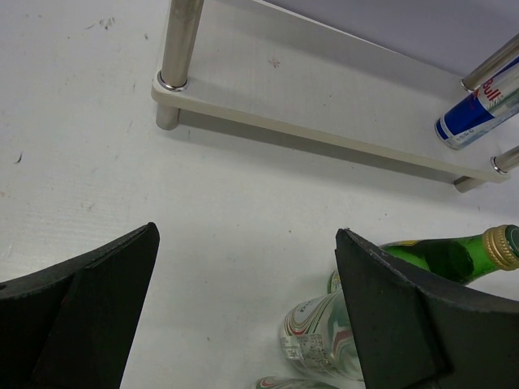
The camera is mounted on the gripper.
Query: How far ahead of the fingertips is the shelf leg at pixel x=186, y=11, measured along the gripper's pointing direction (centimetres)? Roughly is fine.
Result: Around 18 centimetres
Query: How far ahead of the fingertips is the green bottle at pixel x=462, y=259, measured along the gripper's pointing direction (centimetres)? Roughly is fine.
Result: Around 3 centimetres
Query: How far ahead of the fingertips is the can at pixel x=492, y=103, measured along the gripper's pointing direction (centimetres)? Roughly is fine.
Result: Around 24 centimetres
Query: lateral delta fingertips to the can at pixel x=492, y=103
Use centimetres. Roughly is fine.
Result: Right by 28 centimetres
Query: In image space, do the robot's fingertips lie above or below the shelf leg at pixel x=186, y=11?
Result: Below
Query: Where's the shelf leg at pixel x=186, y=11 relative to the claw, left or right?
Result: Left
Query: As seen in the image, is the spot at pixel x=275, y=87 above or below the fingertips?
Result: Above
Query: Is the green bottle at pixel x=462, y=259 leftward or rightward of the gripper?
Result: Right
